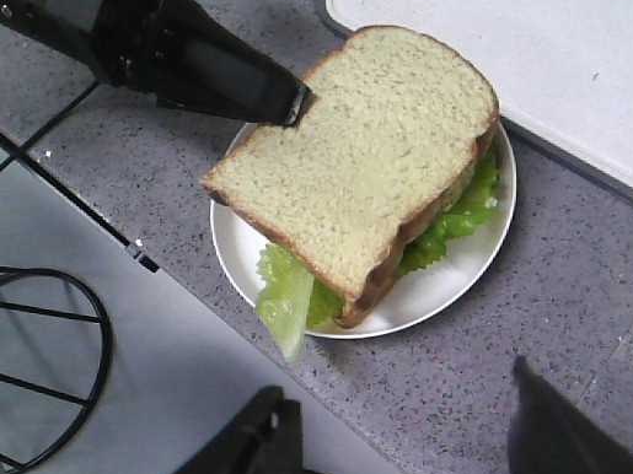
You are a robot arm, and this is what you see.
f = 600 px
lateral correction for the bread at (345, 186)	left
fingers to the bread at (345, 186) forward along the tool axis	8 inches
